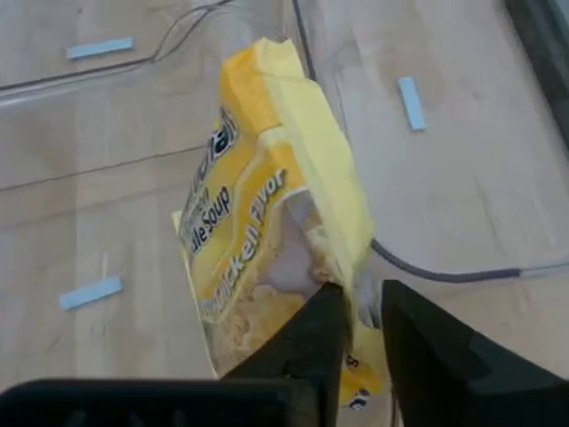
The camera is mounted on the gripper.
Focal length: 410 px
hand move to the yellow Maruchan packet at pixel column 273, row 220:
2.4 centimetres left; 1.8 centimetres up; 1.0 centimetres forward
